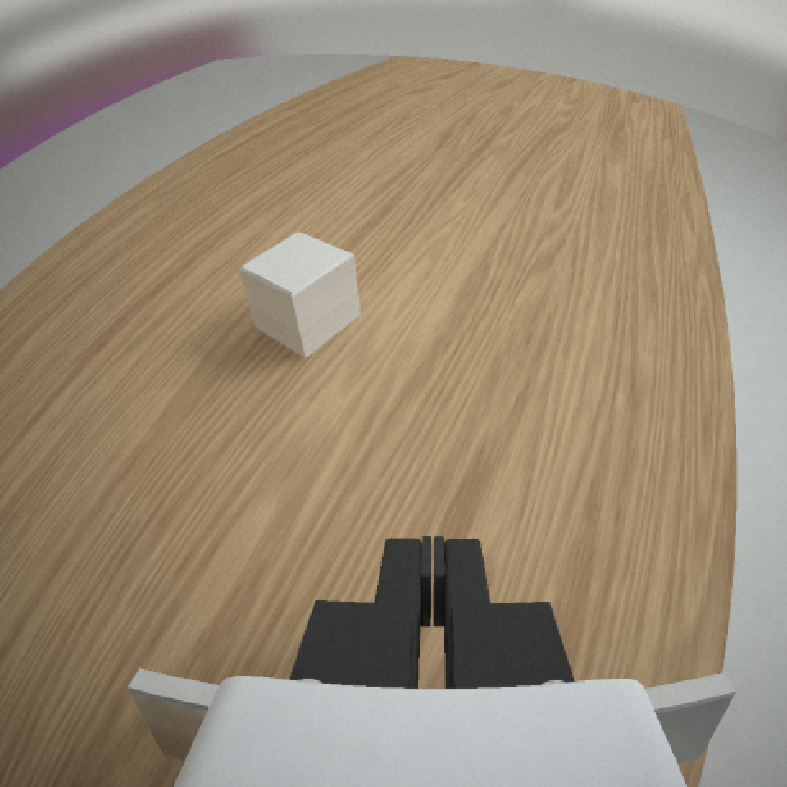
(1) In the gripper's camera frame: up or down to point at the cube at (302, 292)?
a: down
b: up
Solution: b
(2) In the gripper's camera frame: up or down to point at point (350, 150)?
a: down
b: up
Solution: b
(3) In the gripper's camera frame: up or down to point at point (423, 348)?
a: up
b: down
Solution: a
